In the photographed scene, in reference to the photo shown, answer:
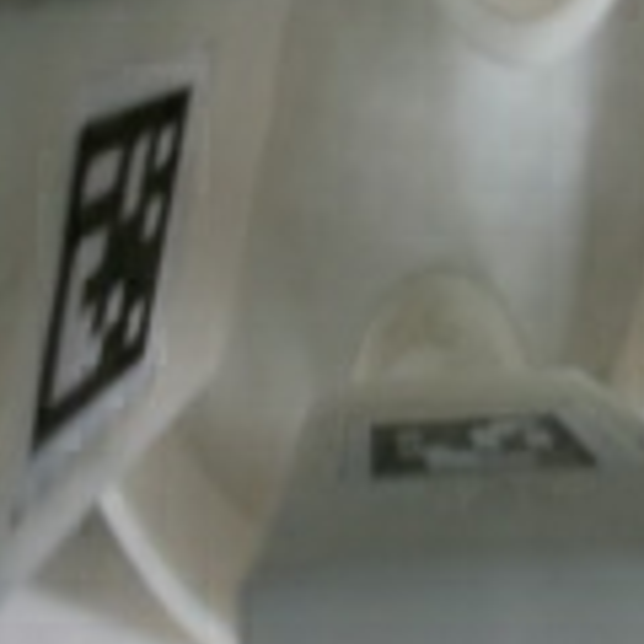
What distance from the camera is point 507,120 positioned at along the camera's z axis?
0.136 meters

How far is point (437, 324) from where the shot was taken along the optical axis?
0.140 m

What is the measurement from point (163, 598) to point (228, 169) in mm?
40

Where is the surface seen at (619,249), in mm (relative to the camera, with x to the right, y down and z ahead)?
(48, -7, 133)

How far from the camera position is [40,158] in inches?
3.29

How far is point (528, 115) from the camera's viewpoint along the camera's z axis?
0.135m

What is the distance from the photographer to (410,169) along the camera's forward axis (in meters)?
0.141

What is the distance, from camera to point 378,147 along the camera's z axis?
0.141 metres

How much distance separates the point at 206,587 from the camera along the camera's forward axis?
14.1cm

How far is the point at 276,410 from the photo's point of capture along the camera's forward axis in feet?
0.502

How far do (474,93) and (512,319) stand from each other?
0.023 meters

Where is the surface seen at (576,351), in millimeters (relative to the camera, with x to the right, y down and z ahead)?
(43, 3, 139)

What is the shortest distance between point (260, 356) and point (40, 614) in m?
0.042

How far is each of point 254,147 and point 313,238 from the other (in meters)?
0.014

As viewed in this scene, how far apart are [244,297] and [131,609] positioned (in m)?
0.035

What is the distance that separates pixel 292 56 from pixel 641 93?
0.186 feet

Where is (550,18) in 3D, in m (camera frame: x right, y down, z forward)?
(0.034, -0.026, 0.124)

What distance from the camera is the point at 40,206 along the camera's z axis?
85 millimetres
